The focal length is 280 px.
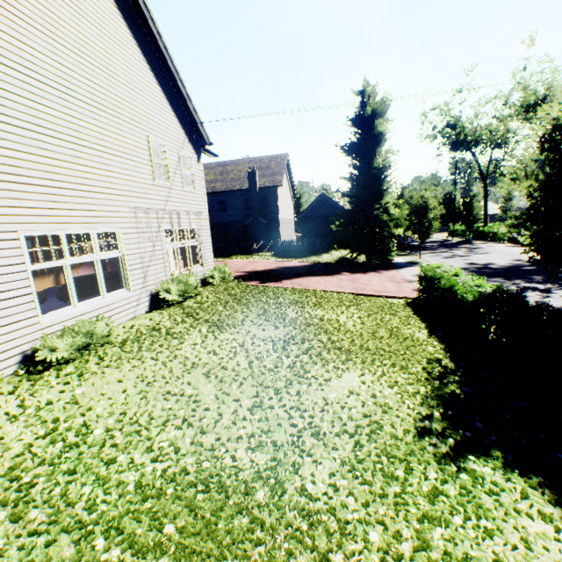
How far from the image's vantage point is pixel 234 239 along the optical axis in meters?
33.1

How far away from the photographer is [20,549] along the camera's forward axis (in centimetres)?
294

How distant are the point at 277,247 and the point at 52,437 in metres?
25.8

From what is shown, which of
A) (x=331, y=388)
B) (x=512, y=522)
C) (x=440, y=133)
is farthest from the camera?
(x=440, y=133)

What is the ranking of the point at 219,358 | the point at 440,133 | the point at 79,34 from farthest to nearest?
the point at 440,133 > the point at 79,34 > the point at 219,358

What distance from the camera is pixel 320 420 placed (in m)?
5.03

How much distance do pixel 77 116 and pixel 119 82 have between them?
7.91 ft

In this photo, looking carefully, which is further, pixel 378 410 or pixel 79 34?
pixel 79 34

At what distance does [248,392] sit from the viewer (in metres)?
5.81

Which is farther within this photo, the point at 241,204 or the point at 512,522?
the point at 241,204

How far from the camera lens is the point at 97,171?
7.87 m

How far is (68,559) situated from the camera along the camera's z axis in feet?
9.53

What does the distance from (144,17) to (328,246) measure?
21.6 m

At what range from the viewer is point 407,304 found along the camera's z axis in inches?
518

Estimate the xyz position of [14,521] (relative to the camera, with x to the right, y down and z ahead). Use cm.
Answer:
(-302, 272, 318)

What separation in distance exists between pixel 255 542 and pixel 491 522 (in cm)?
284

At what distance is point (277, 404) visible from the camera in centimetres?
541

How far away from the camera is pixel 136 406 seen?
17.0ft

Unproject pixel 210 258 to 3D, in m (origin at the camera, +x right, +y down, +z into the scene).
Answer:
(-3.66, -1.16, 14.54)

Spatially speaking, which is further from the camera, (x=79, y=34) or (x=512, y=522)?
(x=79, y=34)

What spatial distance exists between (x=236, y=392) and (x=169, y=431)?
1.49 meters

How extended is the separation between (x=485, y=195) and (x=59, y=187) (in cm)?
5588

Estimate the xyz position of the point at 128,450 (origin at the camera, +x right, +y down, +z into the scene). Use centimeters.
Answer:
(-230, 257, 424)
